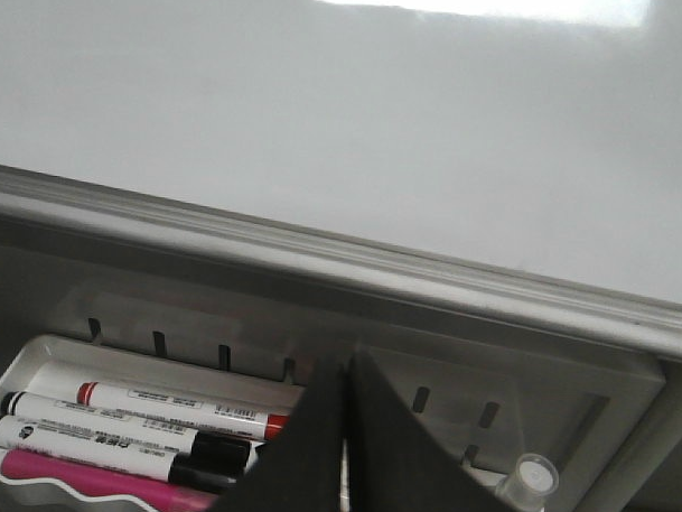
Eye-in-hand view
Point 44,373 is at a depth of 0.33 meters.
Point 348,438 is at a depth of 0.10 meters.
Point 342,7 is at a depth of 0.22 meters.
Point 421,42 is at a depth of 0.21 meters.
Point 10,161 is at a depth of 0.22 meters.
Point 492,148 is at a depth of 0.21 meters.
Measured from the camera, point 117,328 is 0.32 meters away.
